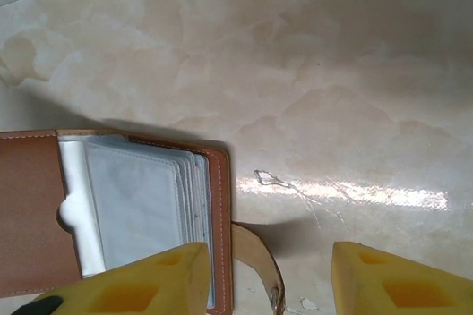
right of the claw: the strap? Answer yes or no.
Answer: no
